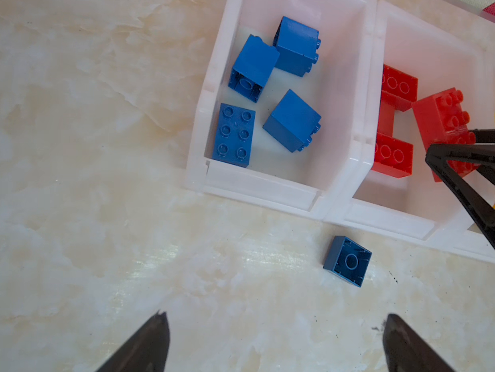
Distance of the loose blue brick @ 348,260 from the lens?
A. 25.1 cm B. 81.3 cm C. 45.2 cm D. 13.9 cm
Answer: A
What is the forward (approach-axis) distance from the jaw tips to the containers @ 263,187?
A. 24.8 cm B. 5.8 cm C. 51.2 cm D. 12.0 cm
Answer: D
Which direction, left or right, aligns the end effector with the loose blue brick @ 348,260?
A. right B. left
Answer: A
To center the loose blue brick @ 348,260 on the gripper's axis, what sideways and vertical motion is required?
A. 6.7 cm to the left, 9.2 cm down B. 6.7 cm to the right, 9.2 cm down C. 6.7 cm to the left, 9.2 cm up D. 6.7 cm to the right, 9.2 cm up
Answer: B
